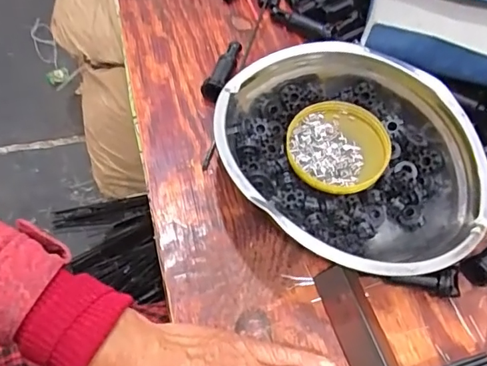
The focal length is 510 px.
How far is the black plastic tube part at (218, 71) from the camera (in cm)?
47.2
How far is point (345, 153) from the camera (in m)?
0.419
